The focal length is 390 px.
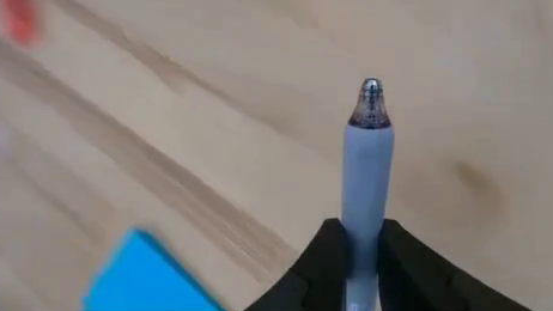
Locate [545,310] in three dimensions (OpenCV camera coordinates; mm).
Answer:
(109, 63, 142)

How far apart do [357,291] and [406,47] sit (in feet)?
0.365

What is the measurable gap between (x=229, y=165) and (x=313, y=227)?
0.183 feet

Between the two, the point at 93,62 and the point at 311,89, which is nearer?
the point at 311,89

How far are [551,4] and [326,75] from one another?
3.72 inches

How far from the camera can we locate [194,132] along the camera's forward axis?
217 millimetres

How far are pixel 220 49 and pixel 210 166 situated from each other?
6.2 cm

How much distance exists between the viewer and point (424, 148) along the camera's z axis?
0.162 m

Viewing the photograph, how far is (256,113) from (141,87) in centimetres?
7.7

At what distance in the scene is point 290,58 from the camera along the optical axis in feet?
0.619

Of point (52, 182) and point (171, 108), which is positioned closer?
point (171, 108)

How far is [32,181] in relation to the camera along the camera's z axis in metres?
0.281

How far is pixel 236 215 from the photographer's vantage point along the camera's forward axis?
0.681 ft

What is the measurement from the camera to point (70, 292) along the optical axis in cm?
27.2

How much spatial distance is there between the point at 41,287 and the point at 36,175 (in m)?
0.079

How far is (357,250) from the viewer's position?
0.307 ft

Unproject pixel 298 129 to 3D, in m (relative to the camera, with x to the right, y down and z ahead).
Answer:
(0.011, -0.012, 0.189)

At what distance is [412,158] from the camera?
0.538 feet

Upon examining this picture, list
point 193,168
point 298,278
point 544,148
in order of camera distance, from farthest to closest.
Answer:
1. point 193,168
2. point 544,148
3. point 298,278

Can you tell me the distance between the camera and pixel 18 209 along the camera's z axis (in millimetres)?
290

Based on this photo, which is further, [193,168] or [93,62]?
[93,62]

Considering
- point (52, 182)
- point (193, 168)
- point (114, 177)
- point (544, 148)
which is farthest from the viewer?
point (52, 182)

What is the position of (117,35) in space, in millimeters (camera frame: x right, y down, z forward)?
(-91, -70, 238)
